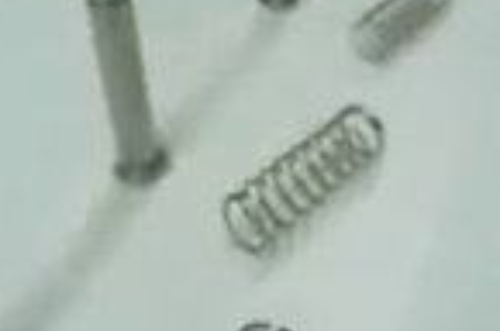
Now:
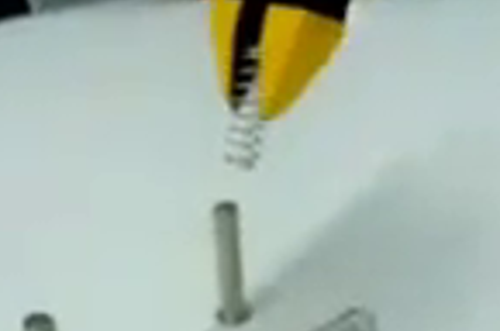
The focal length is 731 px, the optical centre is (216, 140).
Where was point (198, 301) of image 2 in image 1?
out of view
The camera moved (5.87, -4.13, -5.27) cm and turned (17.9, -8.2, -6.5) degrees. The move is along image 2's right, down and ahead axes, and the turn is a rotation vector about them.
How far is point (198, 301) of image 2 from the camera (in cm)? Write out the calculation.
Same point in image 1: out of view, so can't triangulate
Depth ≈ 35.2 cm
